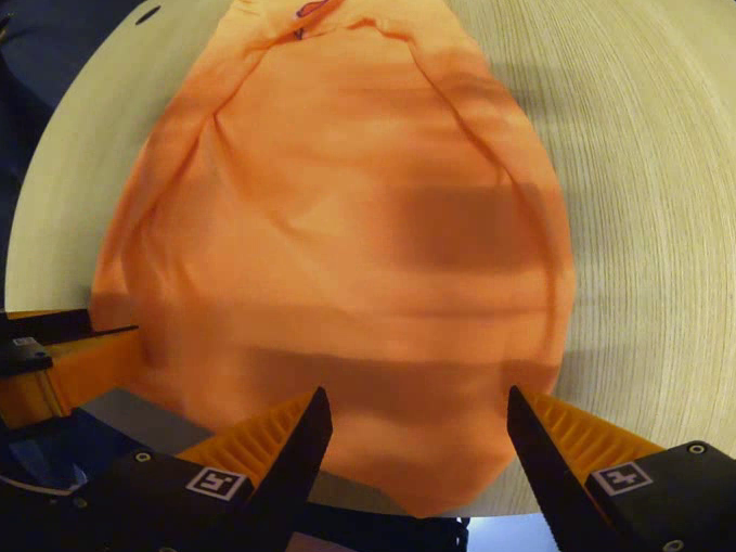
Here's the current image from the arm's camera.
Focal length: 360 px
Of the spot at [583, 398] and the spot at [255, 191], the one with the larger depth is the spot at [255, 191].
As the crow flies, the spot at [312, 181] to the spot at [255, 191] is 4.1 centimetres.
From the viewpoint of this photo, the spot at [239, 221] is 21.0 centimetres away.
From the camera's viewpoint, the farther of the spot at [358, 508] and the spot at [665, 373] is the spot at [358, 508].
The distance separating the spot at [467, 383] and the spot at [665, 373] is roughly 11.5 centimetres.
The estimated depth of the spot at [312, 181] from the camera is 20.2 centimetres.
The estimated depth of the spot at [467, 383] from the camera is 16.5 centimetres.
